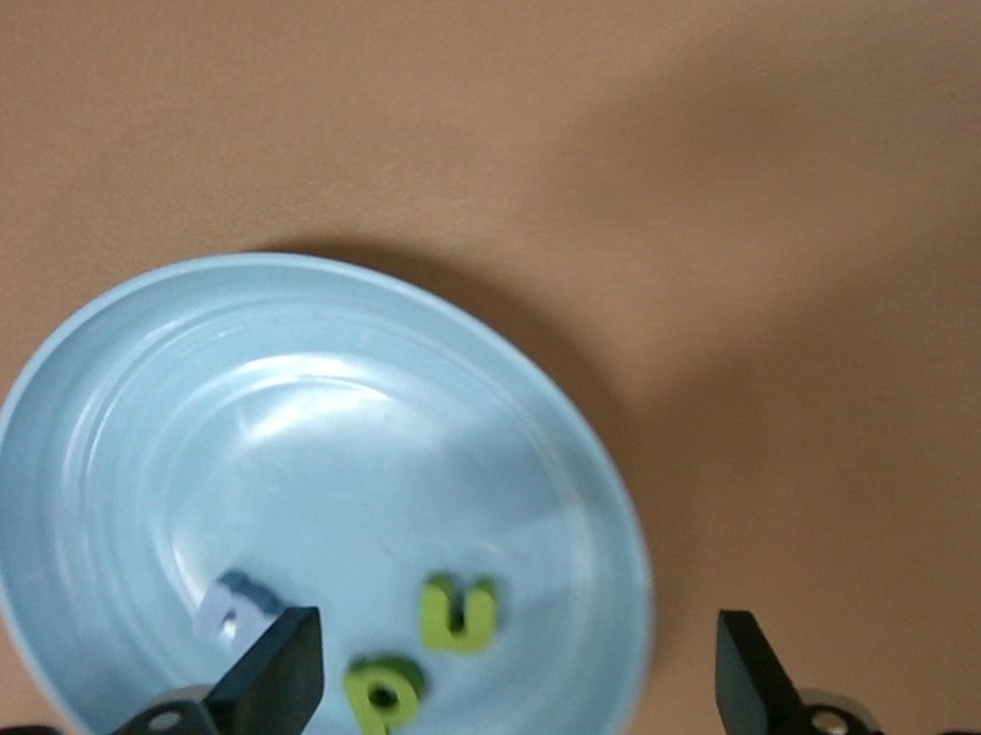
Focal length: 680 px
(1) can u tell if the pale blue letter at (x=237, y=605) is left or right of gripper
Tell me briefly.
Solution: Left.
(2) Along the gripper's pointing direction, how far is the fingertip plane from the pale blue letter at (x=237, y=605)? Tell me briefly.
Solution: I'd say 5.1 cm.
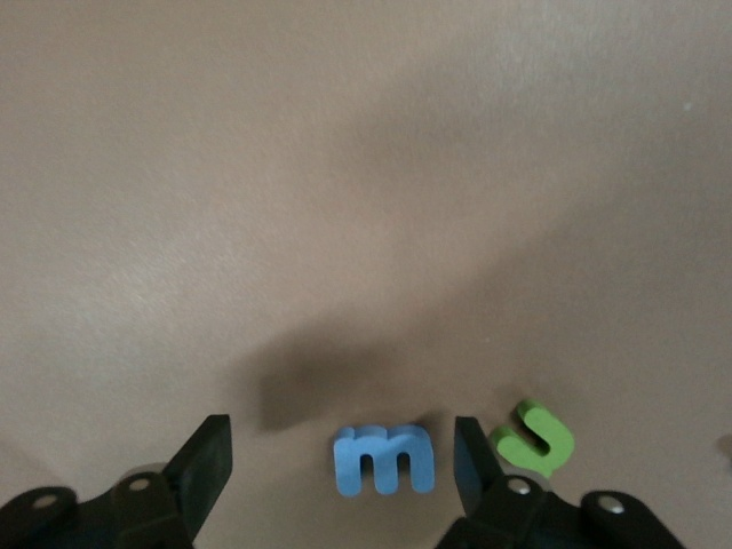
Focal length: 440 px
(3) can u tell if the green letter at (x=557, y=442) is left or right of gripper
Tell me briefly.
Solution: Right.
